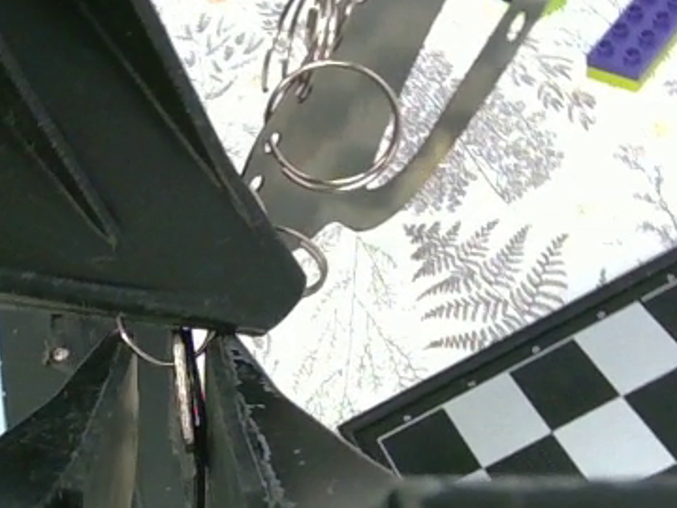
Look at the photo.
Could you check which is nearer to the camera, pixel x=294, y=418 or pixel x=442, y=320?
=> pixel x=294, y=418
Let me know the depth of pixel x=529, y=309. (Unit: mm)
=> roughly 457 millimetres
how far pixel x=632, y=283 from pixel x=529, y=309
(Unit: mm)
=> roughly 52 millimetres
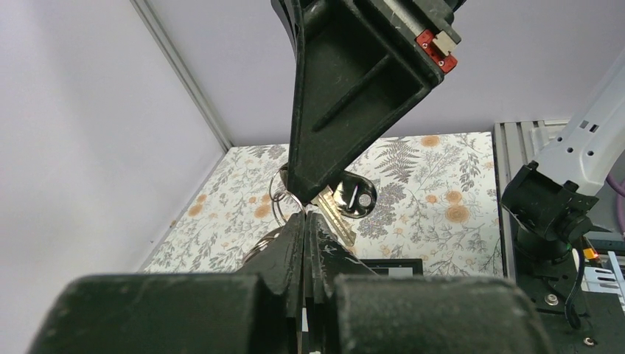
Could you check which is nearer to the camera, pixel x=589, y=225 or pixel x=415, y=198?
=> pixel x=589, y=225
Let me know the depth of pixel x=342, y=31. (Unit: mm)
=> roughly 148 millimetres
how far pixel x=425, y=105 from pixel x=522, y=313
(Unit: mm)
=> roughly 735 millimetres
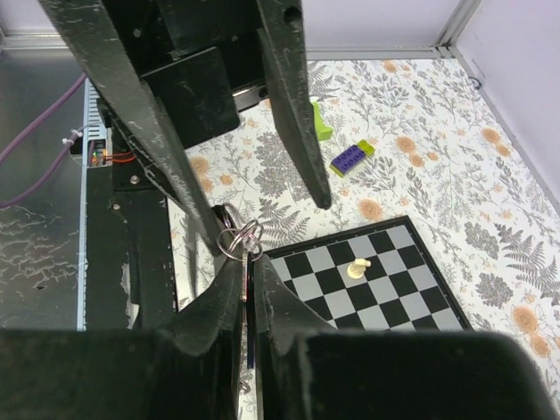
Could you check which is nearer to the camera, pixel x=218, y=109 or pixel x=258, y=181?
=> pixel x=218, y=109
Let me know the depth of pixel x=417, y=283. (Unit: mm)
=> roughly 593 millimetres
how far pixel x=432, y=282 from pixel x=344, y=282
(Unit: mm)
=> roughly 139 millimetres
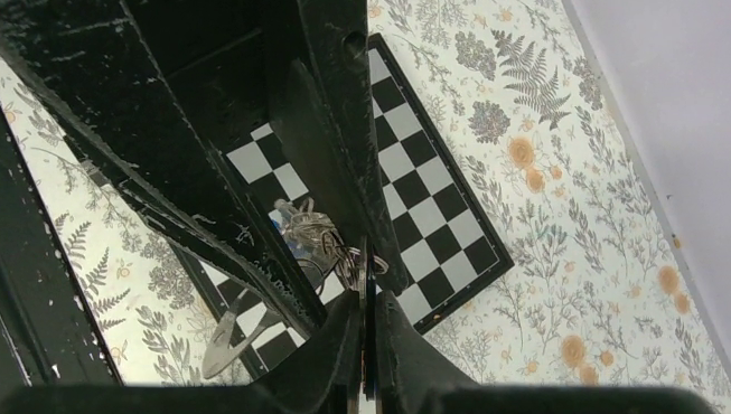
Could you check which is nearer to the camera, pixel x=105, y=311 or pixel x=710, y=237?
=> pixel x=105, y=311
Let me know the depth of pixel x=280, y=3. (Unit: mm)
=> roughly 114 millimetres
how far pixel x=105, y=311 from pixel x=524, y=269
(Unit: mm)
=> roughly 464 millimetres
